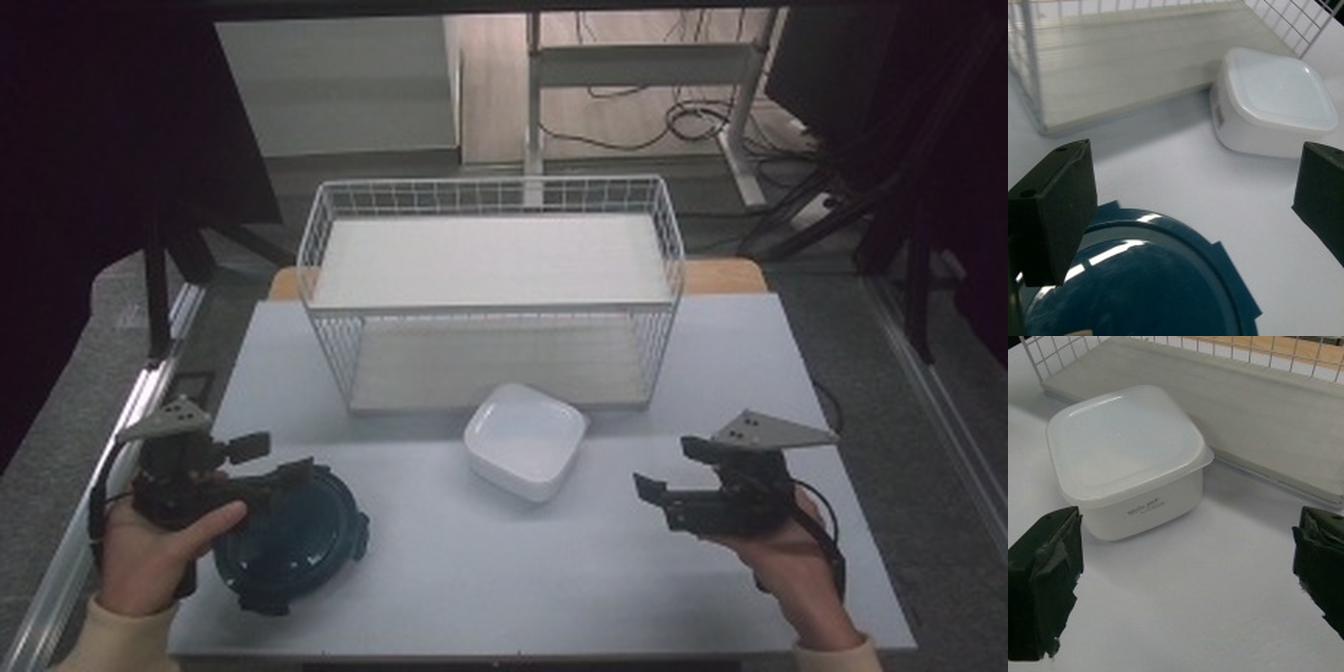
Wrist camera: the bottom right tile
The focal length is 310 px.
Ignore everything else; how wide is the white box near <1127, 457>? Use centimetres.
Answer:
11.0 centimetres.
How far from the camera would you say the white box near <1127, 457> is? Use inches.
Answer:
9.2 inches.
